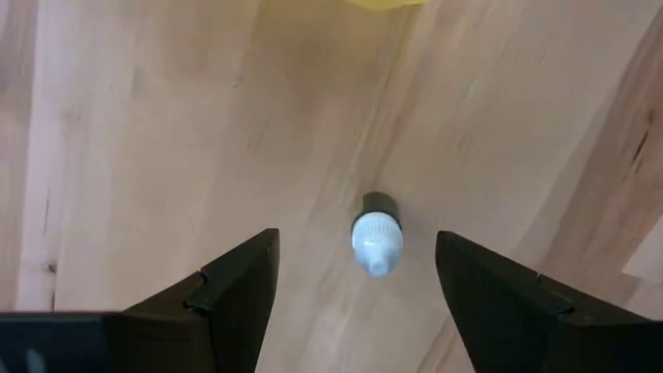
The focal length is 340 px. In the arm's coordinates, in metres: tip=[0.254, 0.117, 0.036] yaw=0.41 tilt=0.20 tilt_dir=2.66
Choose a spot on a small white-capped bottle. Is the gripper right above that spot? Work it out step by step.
Small white-capped bottle: pixel (376, 227)
Going straight down, the gripper lands at: (365, 247)
Error right in the picture: about 0.003 m
Error up in the picture: about 0.005 m
Picture right, in the arm's axes = (cos(yaw), sin(yaw)) = (cos(0.41), sin(0.41)) = (0.917, 0.399)
Picture up, in the arm's axes = (-sin(yaw), cos(yaw)) = (-0.399, 0.917)
Move = error right * picture right + error up * picture up = 0.003 * (0.917, 0.399) + 0.005 * (-0.399, 0.917) = (0.001, 0.006) m
Target = tip + move = (0.254, 0.117) + (0.001, 0.006) = (0.255, 0.123) m
Distance to move = sqrt(0.001^2 + 0.006^2) = 0.006 m
Lined up (within 0.02 m)? 0.006 < 0.02, so yes
